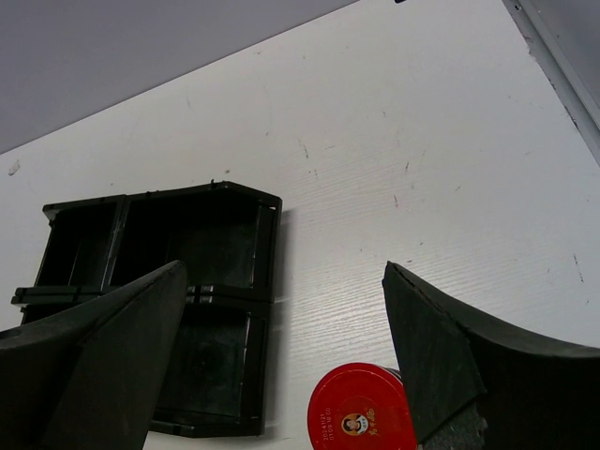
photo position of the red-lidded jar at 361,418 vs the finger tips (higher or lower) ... Lower
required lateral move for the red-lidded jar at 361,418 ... Right
